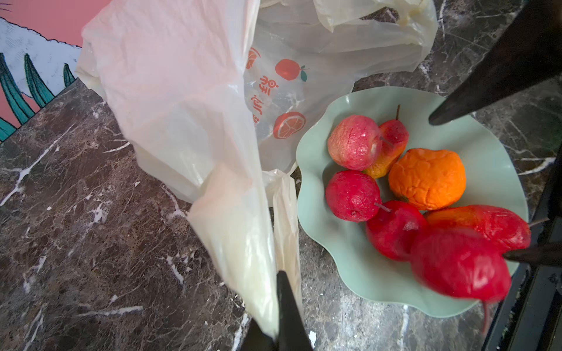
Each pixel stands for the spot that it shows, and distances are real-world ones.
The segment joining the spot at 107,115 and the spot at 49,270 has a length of 0.228 m.
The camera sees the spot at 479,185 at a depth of 0.215 m.
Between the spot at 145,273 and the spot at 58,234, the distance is 0.148 m.
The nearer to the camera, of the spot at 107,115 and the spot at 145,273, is the spot at 145,273.
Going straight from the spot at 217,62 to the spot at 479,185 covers 0.284 m.
